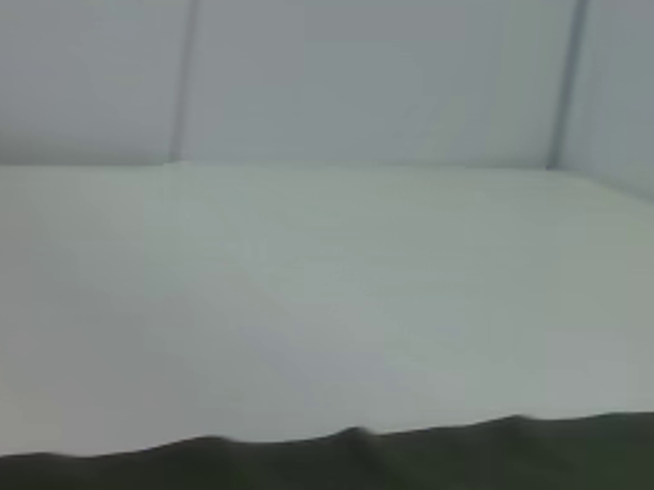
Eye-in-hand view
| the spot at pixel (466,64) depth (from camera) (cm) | 120.6 |
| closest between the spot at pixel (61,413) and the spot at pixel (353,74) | spot at pixel (61,413) |
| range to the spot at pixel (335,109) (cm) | 113.7 |
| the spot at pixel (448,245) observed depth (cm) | 98.9 |
